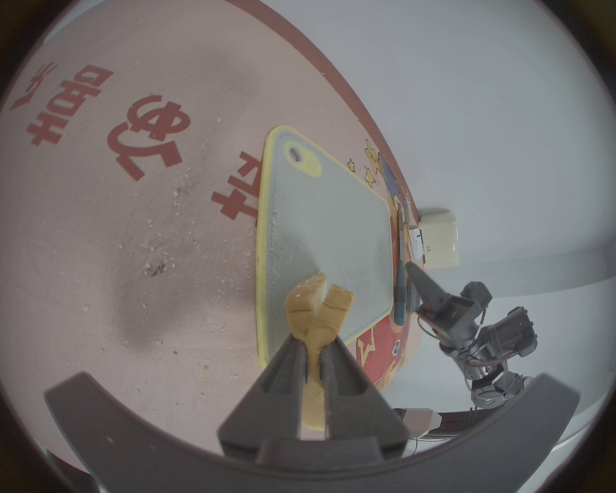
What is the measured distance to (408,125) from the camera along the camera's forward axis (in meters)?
0.385

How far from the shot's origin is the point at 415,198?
2.194 ft

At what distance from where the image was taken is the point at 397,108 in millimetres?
341

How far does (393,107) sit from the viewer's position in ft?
1.113
